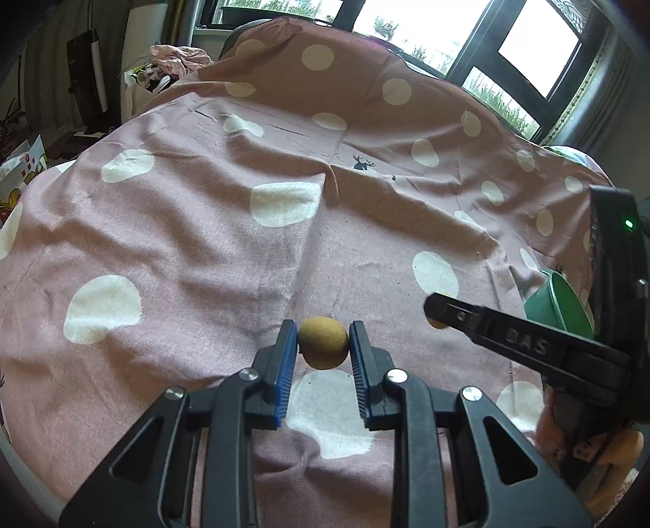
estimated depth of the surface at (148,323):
13cm
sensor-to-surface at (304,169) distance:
25cm
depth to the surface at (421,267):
26cm
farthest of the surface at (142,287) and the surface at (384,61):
The surface at (384,61)
